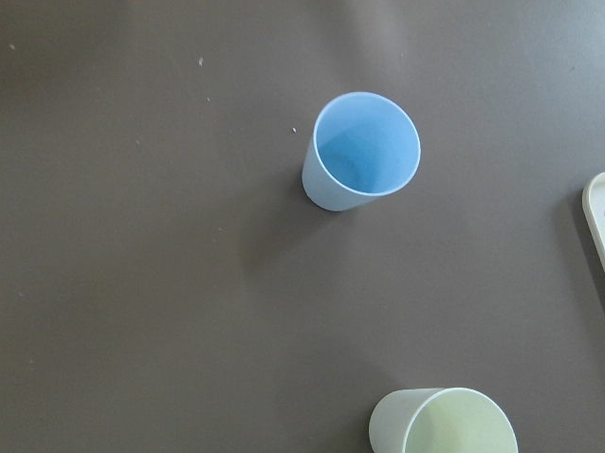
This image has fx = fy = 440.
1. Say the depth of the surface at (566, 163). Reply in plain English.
Relative to the camera, the surface at (566, 163) sits at a depth of 434 millimeters.
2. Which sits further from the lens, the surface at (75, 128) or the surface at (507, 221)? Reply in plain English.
For the surface at (507, 221) versus the surface at (75, 128), the deeper object is the surface at (507, 221).
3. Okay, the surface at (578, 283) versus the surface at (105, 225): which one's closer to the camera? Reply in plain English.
Comparing how far the surface at (578, 283) and the surface at (105, 225) are from the camera, the nearer is the surface at (105, 225).
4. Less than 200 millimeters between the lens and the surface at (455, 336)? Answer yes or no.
No
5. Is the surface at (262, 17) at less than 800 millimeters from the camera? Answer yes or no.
Yes
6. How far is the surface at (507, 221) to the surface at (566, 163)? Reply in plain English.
The distance of the surface at (507, 221) from the surface at (566, 163) is about 98 millimeters.
